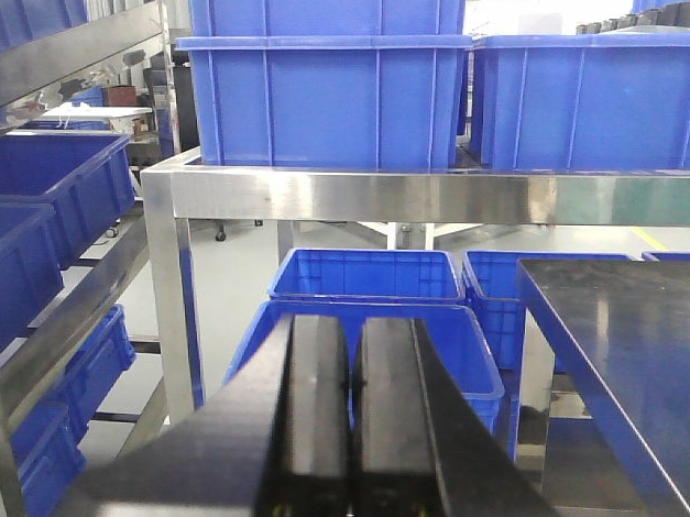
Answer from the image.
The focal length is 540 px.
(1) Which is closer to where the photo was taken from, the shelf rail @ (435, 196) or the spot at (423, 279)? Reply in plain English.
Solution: Looks like the shelf rail @ (435, 196).
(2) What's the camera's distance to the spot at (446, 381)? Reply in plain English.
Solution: I'd estimate 9.5 cm.
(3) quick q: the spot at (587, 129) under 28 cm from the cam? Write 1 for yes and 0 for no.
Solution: 0
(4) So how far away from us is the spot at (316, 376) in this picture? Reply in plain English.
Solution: I'd estimate 9.6 cm.
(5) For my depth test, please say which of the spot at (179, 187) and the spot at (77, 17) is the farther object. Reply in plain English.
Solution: The spot at (77, 17), it's more distant.
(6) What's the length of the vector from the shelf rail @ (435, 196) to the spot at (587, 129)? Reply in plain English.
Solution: About 20.7 cm.
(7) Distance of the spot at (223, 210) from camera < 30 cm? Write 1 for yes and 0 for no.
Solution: 0
